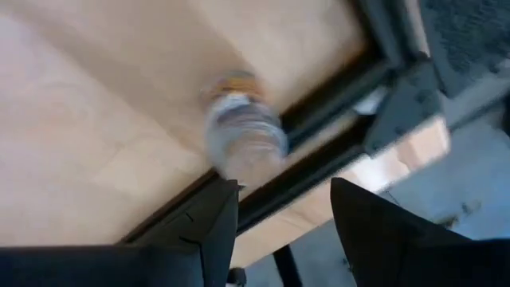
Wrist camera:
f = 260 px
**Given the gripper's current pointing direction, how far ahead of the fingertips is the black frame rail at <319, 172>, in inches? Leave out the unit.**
3.9

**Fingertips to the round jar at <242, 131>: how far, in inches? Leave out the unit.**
1.7

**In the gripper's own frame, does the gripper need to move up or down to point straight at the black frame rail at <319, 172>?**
down

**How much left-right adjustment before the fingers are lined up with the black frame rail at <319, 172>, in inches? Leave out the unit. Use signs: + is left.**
-1.7

